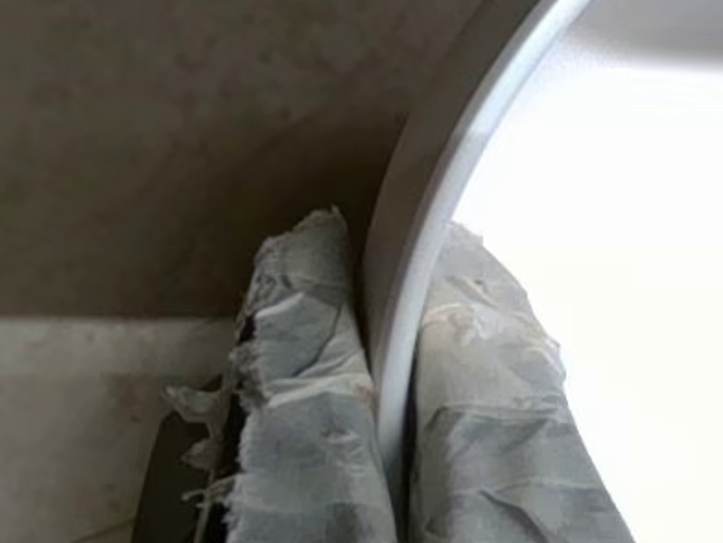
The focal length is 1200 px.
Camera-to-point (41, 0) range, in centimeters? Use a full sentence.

The camera sees point (41, 0) at a depth of 62.7 cm.

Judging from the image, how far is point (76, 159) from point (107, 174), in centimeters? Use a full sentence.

Point (76, 159) and point (107, 174) sit about 1.9 cm from each other.

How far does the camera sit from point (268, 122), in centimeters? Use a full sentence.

From the lens, point (268, 122) is about 67.7 cm away.

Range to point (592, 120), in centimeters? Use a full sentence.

Point (592, 120) has a depth from the camera of 12.1 cm.

